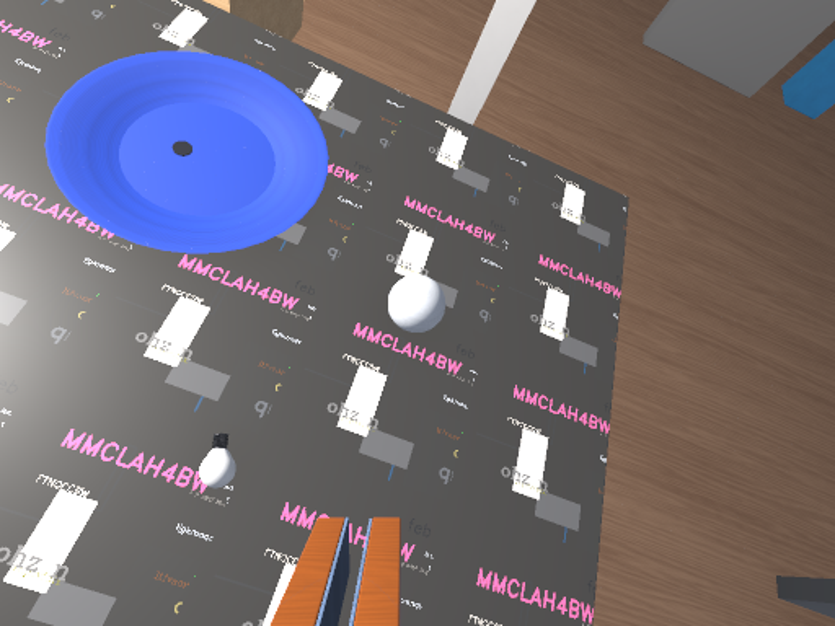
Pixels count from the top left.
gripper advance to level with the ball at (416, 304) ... 0.32m.
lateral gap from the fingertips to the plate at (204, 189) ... Left 0.20m.
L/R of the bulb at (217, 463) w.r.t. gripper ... Left.
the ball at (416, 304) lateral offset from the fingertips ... Right 0.01m.
